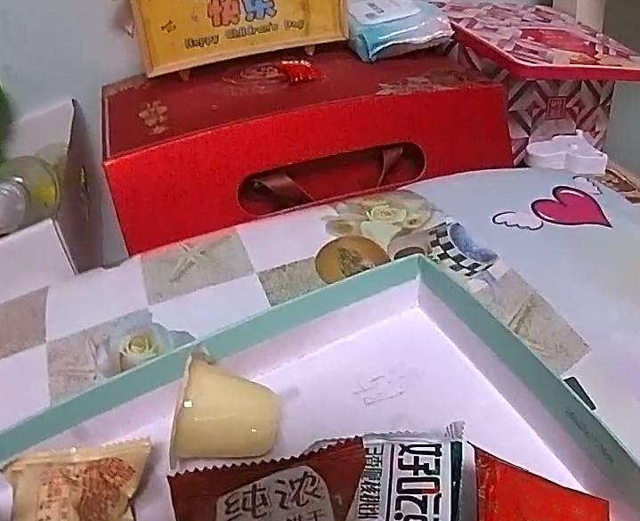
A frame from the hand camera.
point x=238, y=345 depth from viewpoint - 23.3 centimeters.
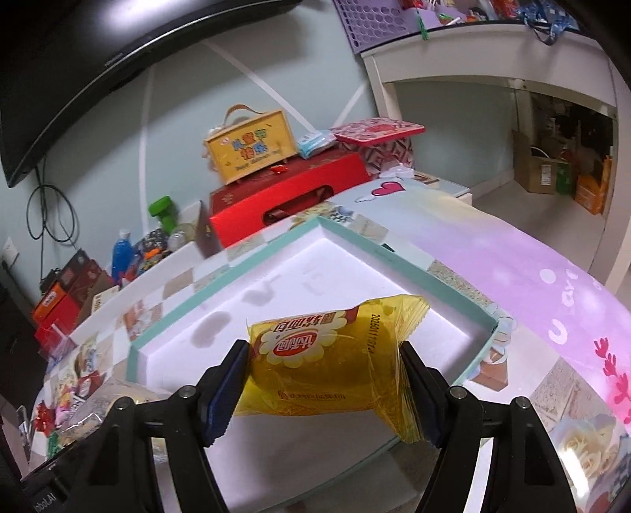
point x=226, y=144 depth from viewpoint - 47.4 centimeters.
